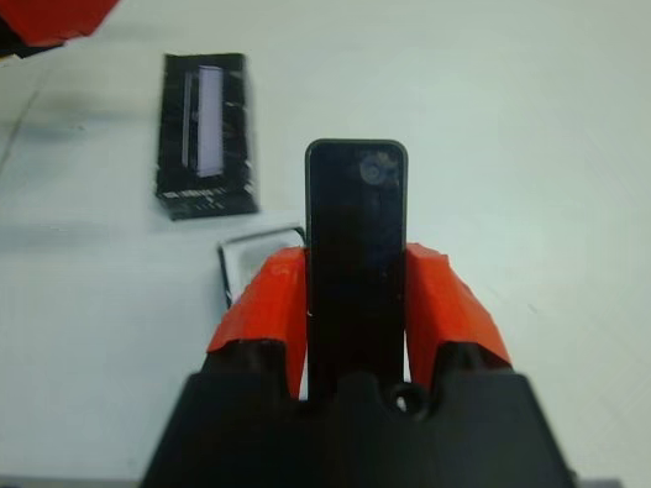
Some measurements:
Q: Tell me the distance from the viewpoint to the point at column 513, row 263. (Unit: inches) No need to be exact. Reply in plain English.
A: 9 inches.
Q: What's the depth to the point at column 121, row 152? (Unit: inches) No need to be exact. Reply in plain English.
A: Depth: 10 inches.
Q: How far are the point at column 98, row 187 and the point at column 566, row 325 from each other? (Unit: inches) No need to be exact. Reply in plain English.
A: Straight line: 12 inches.
